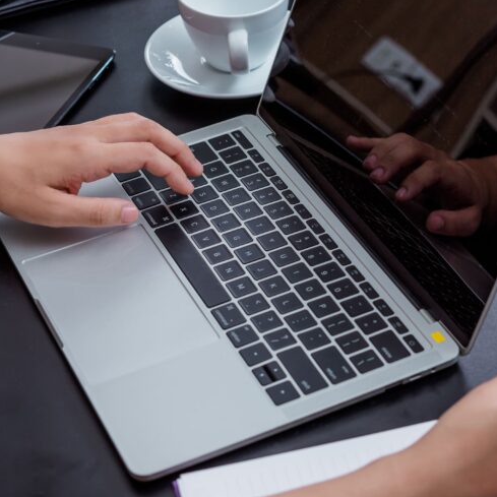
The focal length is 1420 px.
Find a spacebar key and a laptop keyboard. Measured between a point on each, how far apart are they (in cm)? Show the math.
Spacebar key: at (192, 265), depth ≈ 96.8 cm
Laptop keyboard: at (271, 272), depth ≈ 96.6 cm
Offset in the image plane ≈ 5.4 cm
Depth offset = 96.8 − 96.6 = 0.2 cm
Straight-line distance = √(offset in the image plane² + depth offset²) = √(5.4² + 0.2²) = 5.4 cm
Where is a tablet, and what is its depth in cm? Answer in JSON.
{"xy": [0, 83], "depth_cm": 110.1}
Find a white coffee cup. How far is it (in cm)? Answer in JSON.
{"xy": [234, 12], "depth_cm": 114.2}
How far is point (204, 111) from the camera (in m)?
1.107
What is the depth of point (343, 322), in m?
0.935
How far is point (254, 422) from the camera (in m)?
0.882
